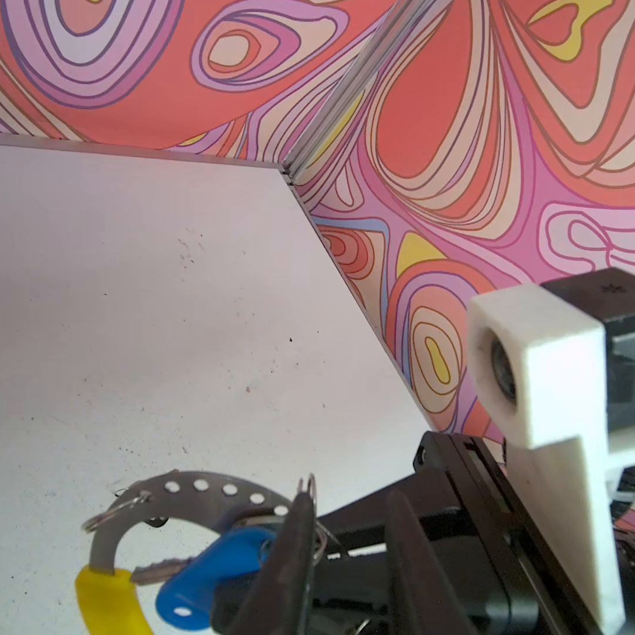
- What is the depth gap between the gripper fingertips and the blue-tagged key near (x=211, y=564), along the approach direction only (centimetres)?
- 0.8 centimeters
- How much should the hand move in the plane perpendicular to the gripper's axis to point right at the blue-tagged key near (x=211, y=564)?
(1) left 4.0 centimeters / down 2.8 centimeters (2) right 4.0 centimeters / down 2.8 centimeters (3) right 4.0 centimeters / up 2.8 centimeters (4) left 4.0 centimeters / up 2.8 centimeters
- (1)
